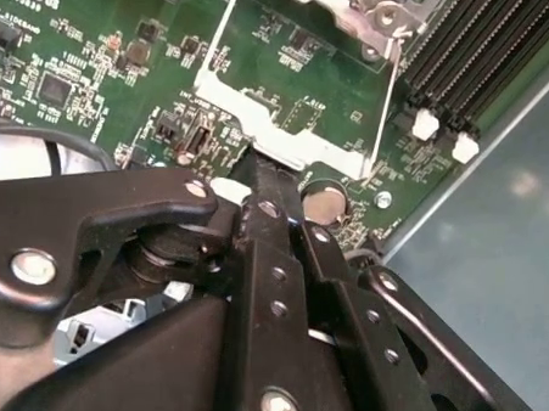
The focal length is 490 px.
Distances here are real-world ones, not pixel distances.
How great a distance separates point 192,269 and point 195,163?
0.102 m

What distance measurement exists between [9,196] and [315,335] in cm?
6.1

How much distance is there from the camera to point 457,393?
101 millimetres

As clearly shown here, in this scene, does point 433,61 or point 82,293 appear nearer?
point 82,293

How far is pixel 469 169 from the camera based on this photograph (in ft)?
0.692

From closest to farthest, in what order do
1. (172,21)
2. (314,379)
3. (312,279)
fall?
(314,379)
(312,279)
(172,21)

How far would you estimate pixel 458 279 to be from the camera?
24.5 cm

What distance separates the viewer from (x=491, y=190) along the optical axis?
0.652 ft

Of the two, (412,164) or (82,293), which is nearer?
(82,293)

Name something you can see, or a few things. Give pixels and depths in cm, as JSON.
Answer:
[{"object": "open cpu cover", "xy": [256, 116], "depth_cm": 19.2}]

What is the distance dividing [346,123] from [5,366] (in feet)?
0.541

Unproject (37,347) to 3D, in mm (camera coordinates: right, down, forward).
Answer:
(-33, 20, 65)

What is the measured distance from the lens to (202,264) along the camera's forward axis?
4.46 inches

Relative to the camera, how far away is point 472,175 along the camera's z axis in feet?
0.686

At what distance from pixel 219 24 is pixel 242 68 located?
0.019 m

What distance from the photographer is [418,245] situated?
23.0 cm

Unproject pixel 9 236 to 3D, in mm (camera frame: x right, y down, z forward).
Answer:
(-39, 5, 68)

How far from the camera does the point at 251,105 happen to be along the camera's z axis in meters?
0.192
